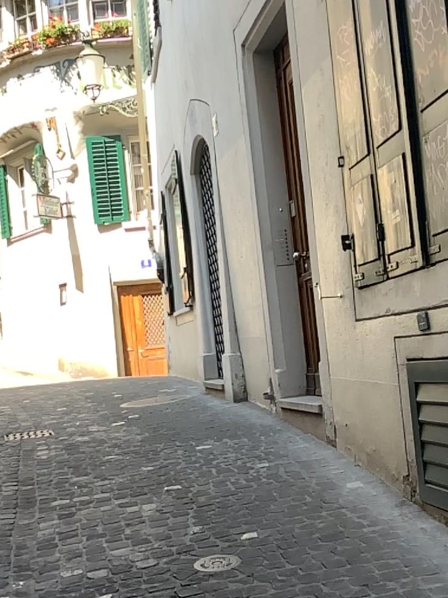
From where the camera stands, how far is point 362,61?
447 centimetres

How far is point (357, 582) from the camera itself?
139 inches

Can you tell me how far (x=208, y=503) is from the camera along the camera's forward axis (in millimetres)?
4829

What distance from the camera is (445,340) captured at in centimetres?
390

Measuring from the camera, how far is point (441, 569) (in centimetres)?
356

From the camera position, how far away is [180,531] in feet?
14.5

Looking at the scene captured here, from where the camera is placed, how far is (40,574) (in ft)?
13.2

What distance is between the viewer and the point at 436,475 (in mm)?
4119
